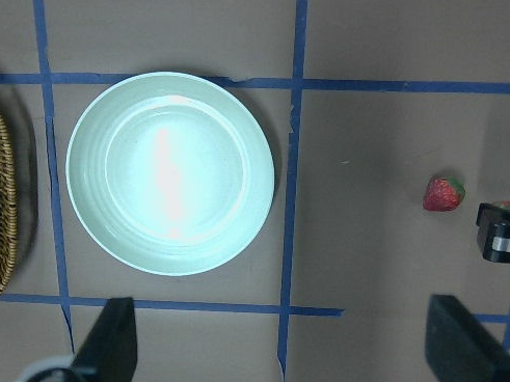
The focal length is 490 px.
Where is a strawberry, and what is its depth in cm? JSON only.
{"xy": [446, 192], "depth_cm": 44.4}
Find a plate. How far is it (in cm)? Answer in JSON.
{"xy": [170, 165], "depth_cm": 47.2}
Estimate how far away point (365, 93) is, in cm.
45.1
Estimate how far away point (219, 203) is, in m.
0.480
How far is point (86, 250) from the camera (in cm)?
50.8
